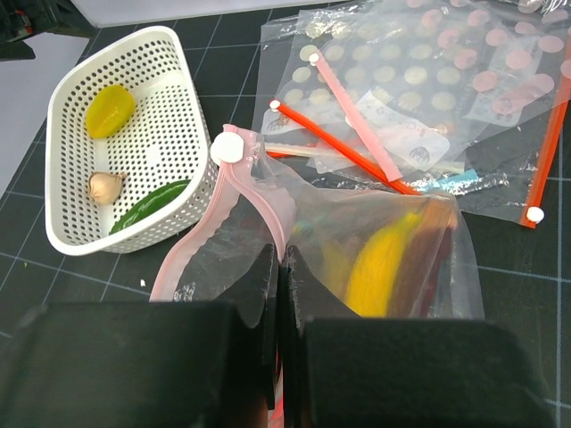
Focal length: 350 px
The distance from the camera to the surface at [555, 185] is 0.360 m.
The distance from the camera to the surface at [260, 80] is 0.544 m.
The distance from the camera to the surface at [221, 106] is 0.551 m.
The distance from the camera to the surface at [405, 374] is 0.031 m.
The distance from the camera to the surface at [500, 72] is 0.414 m.
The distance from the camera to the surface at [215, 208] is 0.174 m.
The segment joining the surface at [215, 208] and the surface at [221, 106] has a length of 0.418 m.
